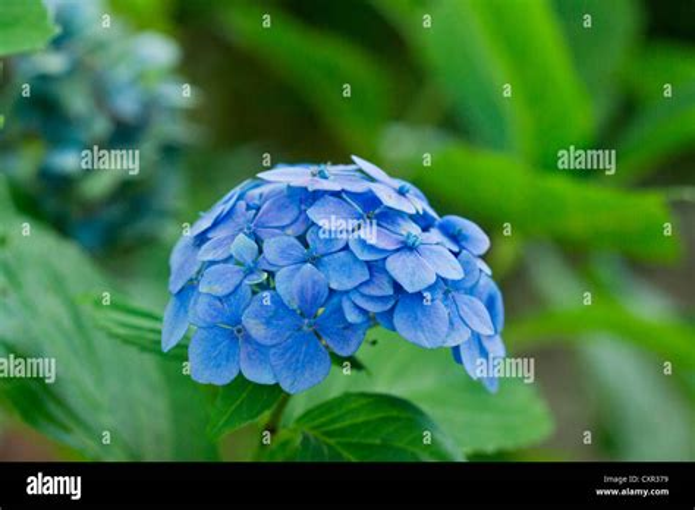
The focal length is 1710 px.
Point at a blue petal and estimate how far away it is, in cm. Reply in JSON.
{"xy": [176, 318], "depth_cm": 63.5}
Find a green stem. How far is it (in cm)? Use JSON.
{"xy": [273, 422], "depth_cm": 68.5}
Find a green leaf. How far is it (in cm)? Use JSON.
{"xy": [543, 201], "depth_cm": 92.1}
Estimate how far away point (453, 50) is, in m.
1.016
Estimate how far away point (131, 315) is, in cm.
67.3
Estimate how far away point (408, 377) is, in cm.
77.7
